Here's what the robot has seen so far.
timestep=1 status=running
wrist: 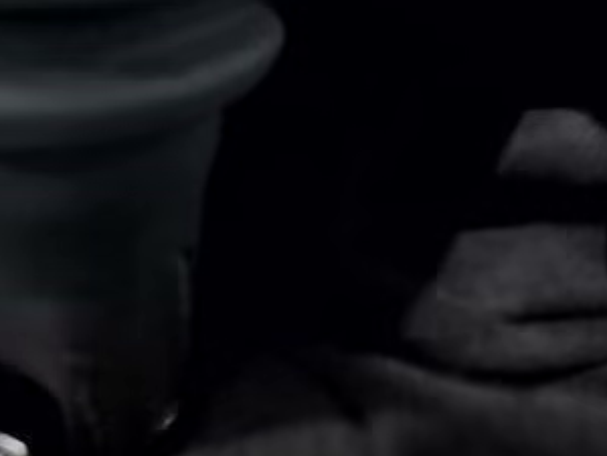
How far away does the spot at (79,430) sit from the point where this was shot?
About 8.3 centimeters.

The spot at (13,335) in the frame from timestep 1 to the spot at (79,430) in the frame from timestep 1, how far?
About 1.5 centimeters.

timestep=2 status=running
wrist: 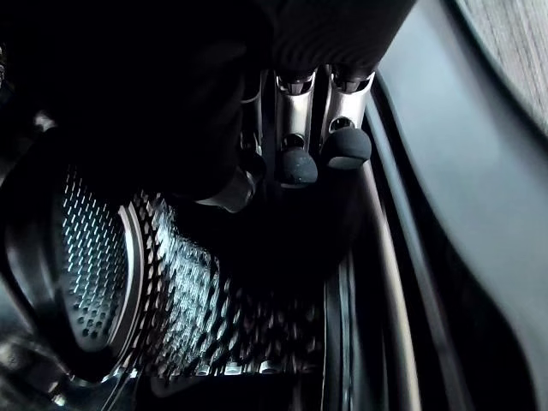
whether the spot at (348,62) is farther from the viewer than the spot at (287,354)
No.

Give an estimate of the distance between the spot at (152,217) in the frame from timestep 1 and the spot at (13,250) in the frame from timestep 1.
About 1.3 centimeters.

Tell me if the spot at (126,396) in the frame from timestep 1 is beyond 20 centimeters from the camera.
No.

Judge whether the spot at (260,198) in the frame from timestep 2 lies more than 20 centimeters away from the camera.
No.

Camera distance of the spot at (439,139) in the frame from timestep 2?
About 10.1 centimeters.

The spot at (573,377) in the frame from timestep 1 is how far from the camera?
About 9.2 centimeters.

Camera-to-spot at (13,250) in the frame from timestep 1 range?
About 6.7 centimeters.

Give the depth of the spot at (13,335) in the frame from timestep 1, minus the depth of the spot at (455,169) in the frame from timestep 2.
-2.5 centimeters.

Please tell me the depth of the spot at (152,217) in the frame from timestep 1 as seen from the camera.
About 7.0 centimeters.

